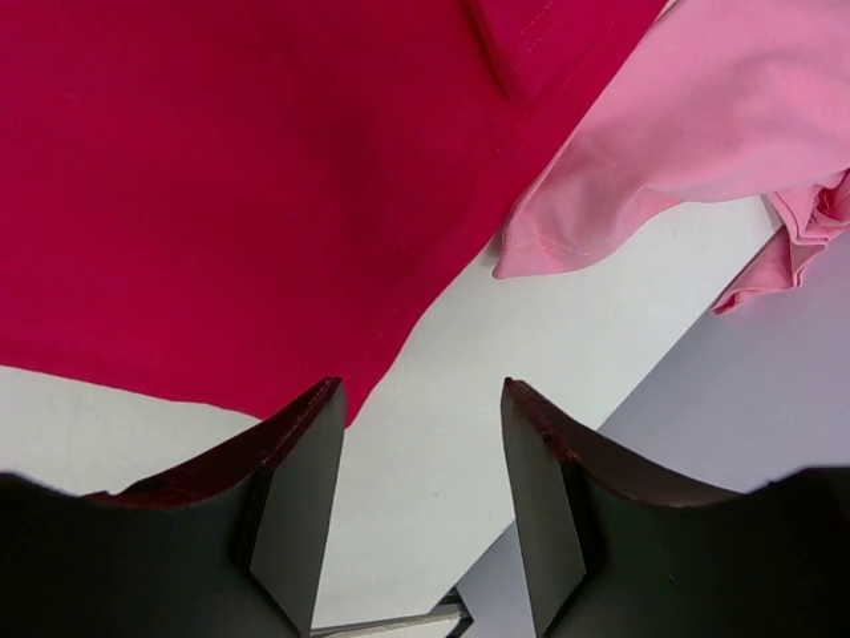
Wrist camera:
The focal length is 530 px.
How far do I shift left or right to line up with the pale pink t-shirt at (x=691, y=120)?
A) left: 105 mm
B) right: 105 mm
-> B) right: 105 mm
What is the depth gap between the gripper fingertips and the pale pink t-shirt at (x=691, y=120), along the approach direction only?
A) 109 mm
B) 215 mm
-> A) 109 mm
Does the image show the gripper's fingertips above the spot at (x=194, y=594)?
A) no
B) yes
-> B) yes
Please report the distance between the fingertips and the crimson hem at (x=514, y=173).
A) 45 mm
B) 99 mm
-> B) 99 mm
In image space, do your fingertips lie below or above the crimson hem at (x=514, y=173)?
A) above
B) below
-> B) below
